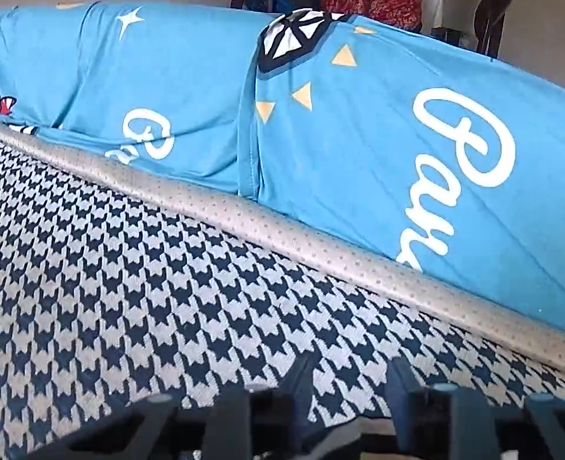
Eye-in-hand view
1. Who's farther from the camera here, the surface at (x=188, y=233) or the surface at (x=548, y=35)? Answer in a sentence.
It's the surface at (x=548, y=35).
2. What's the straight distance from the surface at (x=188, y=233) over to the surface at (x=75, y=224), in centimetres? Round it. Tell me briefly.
Roughly 11 cm in a straight line.
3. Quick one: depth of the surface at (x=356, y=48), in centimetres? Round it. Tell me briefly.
Roughly 33 cm.
